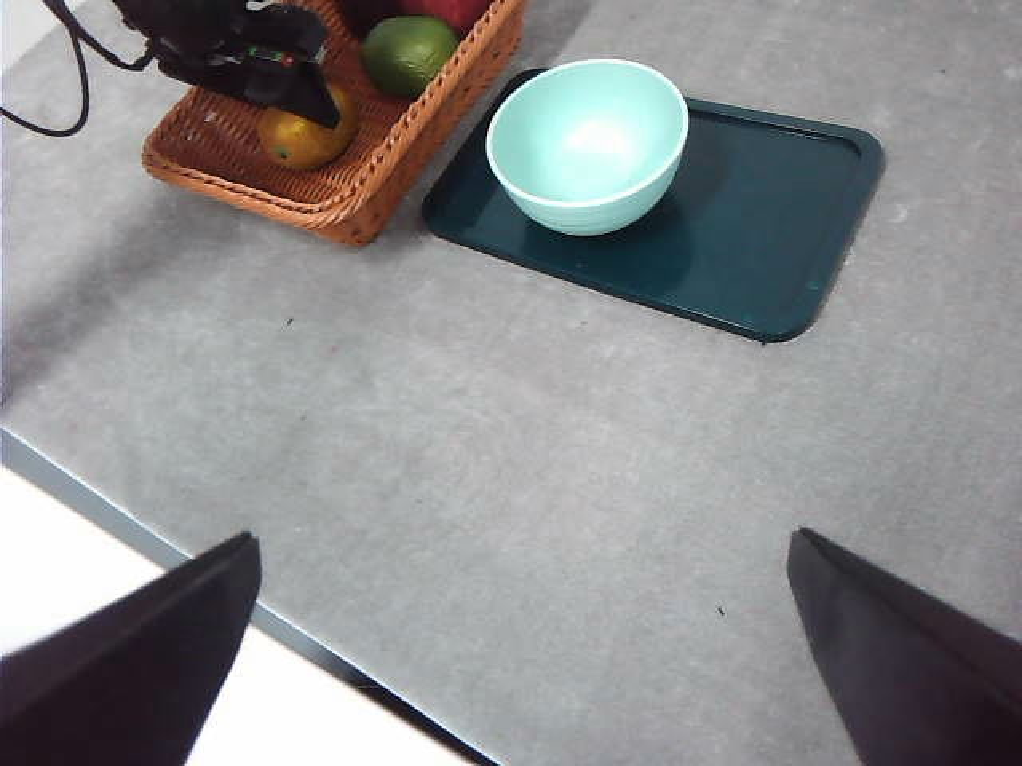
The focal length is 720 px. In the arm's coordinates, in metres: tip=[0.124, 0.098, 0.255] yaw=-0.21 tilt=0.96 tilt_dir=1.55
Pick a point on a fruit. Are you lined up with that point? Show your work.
Fruit: pixel (304, 141)
Going straight down, the gripper lands at: (661, 729)
Gap right in the picture ~ -0.201 m
Gap up in the picture ~ 0.359 m
Picture right, in the arm's axes = (cos(yaw), sin(yaw)) = (cos(-0.21), sin(-0.21)) = (0.978, -0.208)
Picture up, in the arm's axes = (-sin(yaw), cos(yaw)) = (0.208, 0.978)
Move = gap right * picture right + gap up * picture up = -0.201 * (0.978, -0.208) + 0.359 * (0.208, 0.978) = (-0.122, 0.393) m
New position = tip + move = (0.124, 0.098) + (-0.122, 0.393) = (0.002, 0.491) m
Length of the move = sqrt((-0.122)**2 + 0.393**2) = 0.412 m
Lined up (within 0.02 m)? 0.412 >= 0.02, so no
